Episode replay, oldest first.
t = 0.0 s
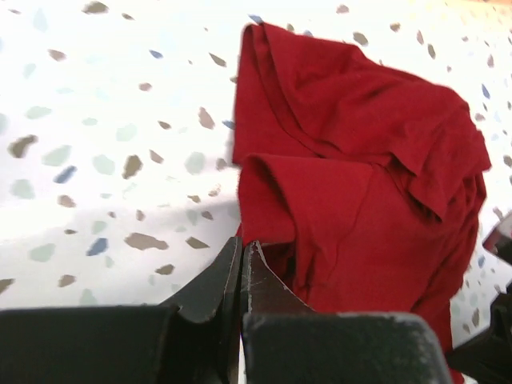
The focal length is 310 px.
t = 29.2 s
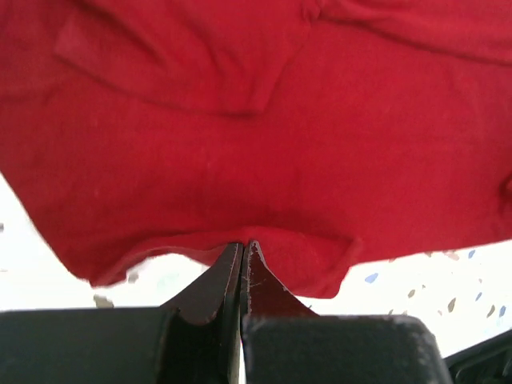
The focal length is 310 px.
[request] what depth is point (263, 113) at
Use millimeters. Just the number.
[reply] 262
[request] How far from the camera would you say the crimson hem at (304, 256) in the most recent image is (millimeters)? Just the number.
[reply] 266
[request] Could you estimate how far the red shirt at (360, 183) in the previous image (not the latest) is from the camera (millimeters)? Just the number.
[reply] 290
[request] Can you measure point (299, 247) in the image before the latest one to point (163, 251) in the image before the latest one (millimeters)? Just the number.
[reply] 107
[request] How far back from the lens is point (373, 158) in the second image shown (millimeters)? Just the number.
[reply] 306
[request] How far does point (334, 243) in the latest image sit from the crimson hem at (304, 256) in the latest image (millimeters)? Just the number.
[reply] 37
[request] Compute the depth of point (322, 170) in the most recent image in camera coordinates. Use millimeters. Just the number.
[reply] 287
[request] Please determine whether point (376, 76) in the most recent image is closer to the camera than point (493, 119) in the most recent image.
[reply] yes
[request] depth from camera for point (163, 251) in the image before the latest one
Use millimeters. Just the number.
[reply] 241
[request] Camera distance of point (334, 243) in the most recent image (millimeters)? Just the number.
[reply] 286
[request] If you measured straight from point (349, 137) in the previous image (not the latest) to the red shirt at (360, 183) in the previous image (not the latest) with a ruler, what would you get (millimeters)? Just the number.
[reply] 47
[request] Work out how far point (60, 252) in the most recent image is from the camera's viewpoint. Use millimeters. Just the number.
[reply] 215
